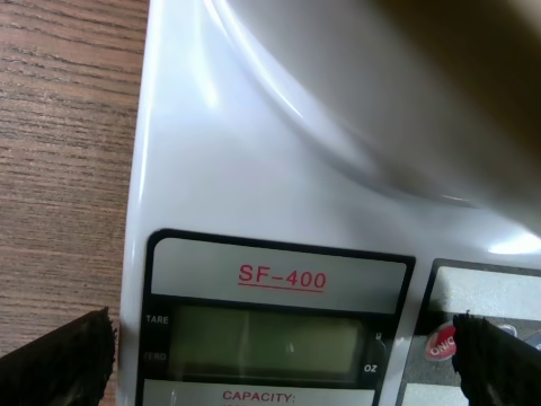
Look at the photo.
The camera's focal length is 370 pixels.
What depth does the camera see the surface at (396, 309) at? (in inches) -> 4 in
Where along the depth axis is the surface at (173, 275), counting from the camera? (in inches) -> 4 in
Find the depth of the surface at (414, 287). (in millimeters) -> 97 mm
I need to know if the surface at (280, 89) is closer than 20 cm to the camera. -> yes
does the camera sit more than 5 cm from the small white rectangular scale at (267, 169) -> yes
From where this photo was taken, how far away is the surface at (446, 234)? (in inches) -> 4 in
